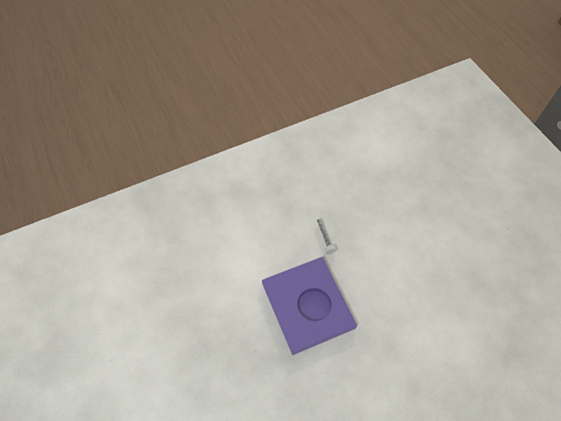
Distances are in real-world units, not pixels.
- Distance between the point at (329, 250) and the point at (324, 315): 5 centimeters
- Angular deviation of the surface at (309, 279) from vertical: 90°
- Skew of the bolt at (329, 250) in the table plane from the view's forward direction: 17°
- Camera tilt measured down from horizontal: 60°
